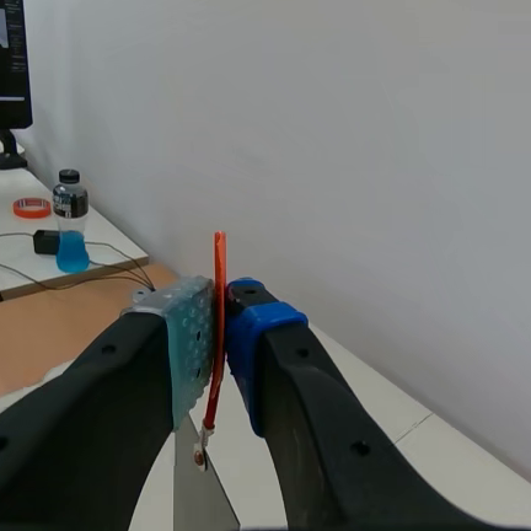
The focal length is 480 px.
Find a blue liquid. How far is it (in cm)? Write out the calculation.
Location: (71, 252)
Endpoints: (73, 231), (73, 272)
Size in the image = 272 - 231 = 41 px
Actual size ≈ 8.9 cm
Distance = focal length × actual size / size in the image = 480 × 8.9 / 41 = 104.2 cm
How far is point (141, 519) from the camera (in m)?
0.403
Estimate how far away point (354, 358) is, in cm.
63.7
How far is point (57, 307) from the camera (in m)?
0.960
